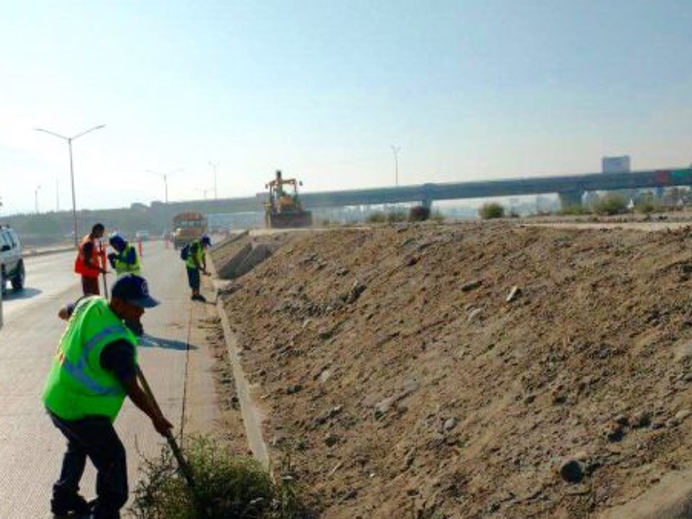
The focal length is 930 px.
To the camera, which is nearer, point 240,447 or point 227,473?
point 227,473

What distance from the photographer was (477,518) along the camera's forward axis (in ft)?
15.0

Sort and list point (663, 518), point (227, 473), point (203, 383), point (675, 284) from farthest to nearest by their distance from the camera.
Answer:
point (203, 383) > point (675, 284) > point (227, 473) > point (663, 518)

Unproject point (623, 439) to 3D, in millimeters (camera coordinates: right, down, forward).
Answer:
(1341, 876, 4652)

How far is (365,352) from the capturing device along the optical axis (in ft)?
29.4

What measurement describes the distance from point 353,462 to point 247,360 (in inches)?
220

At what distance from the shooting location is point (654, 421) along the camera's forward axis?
184 inches

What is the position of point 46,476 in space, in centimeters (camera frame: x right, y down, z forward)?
(-214, 156, 648)

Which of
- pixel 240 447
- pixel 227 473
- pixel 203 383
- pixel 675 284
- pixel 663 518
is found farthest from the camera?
pixel 203 383

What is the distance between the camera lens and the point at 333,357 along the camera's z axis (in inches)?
378

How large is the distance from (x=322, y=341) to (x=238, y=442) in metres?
3.28

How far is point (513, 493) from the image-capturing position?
183 inches

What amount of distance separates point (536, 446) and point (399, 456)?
113cm

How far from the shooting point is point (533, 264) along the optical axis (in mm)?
8978

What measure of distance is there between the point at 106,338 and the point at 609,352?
2994 millimetres

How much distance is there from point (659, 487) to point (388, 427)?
2.65 metres

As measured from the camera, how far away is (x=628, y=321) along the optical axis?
235 inches

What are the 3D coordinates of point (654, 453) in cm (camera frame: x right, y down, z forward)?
(141, 89, 443)

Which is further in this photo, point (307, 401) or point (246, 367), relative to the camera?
point (246, 367)

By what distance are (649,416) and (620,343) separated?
1027 mm

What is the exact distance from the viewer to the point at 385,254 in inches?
570

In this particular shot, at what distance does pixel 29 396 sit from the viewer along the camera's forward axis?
9276 mm

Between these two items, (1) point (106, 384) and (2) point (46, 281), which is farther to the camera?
(2) point (46, 281)
